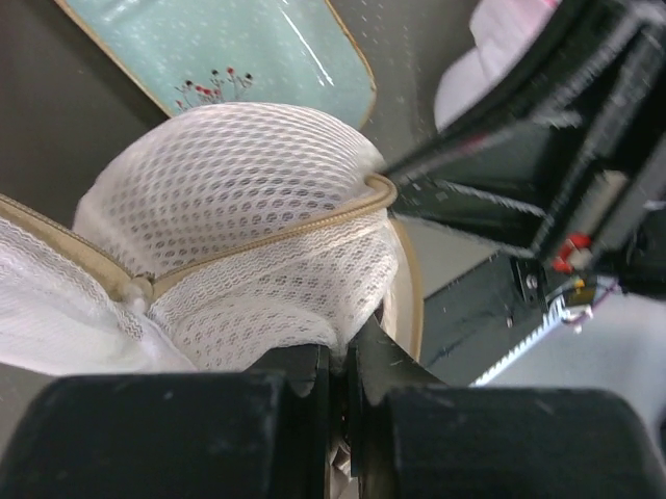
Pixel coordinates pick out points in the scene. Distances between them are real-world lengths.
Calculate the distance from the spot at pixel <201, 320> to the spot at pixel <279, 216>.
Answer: The distance is about 1.5 in.
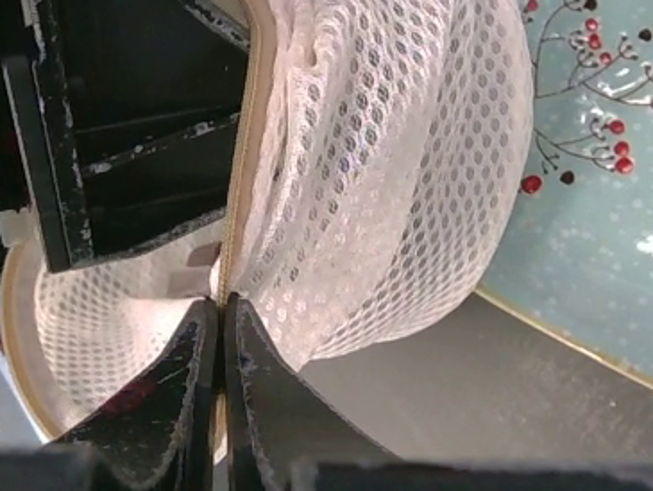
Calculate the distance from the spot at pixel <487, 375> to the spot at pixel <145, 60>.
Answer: The distance is about 6.9 in.
